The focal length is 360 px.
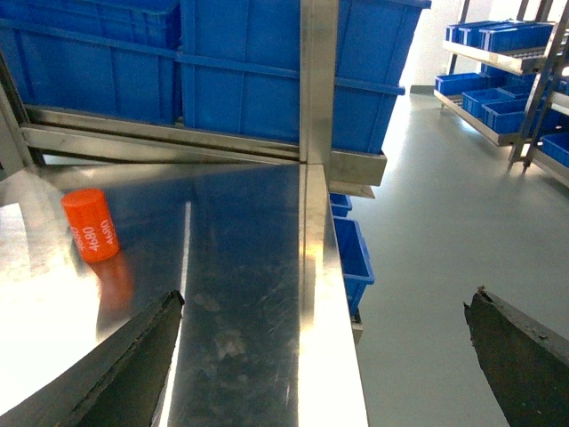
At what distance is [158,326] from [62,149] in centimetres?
81.4

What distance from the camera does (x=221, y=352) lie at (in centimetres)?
33.9

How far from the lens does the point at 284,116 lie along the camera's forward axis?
2.543ft

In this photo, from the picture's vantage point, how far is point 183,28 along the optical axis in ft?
2.266

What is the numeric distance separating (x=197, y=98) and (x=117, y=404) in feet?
2.520

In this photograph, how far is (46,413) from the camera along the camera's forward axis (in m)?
0.063

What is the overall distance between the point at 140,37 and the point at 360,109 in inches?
19.47

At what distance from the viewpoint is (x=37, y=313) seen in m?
0.382

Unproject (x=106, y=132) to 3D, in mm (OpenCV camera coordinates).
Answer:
(-397, -193, 771)

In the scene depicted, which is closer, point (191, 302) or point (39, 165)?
point (191, 302)

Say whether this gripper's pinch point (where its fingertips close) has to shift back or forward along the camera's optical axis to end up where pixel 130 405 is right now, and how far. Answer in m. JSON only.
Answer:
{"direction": "back", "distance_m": 0.022}

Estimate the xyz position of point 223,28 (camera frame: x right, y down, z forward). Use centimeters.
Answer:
(-12.8, -37.7, 69.0)

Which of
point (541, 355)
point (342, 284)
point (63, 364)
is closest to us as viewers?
point (541, 355)

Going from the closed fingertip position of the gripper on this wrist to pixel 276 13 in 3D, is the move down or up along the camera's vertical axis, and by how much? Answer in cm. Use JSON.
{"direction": "up", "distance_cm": 41.7}

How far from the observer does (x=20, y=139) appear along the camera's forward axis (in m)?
0.724

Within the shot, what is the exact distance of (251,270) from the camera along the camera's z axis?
448mm

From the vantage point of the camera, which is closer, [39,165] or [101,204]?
[101,204]

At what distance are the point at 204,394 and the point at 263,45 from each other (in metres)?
0.638

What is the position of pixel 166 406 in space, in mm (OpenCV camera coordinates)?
(-101, 152, 294)

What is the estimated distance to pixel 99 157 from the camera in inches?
30.46

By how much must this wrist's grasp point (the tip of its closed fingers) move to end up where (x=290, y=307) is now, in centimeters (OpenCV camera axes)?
(-0.8, 7.1, 29.1)

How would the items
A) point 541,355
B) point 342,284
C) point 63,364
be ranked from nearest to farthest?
point 541,355 → point 63,364 → point 342,284

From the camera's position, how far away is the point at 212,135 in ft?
2.523

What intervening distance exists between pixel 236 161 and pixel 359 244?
1.732ft

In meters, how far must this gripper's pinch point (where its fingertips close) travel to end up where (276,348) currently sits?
0.264

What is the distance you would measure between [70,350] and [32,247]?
22.1 cm

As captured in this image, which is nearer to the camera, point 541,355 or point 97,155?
point 541,355
